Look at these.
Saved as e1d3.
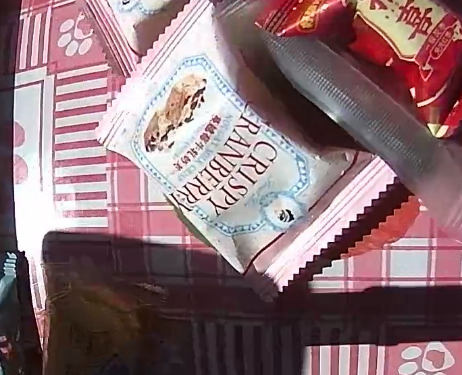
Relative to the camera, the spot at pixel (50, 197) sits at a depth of 0.154 m.
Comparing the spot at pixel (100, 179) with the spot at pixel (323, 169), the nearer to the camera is the spot at pixel (323, 169).
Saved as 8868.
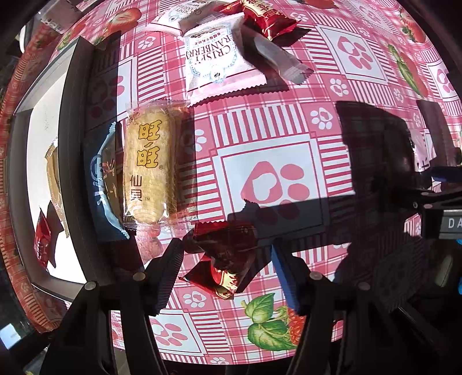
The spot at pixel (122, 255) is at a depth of 0.135 m.
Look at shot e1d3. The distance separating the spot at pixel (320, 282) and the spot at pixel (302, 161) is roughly 0.043 m.
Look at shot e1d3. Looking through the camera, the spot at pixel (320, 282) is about 0.128 m away.
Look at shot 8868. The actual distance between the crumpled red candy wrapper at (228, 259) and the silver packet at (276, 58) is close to 0.160 m.
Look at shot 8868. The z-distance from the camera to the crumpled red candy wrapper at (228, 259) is 0.111 m.
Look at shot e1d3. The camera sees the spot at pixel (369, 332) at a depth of 0.124 m.
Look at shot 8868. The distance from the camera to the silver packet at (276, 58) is 0.108 m.
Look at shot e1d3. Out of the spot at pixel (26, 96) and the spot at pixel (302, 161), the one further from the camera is the spot at pixel (26, 96).
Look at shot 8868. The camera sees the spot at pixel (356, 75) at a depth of 0.104 m.
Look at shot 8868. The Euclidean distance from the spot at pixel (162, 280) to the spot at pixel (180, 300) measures 0.083 m.
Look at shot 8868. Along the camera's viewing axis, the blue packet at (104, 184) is 0.128 m out.
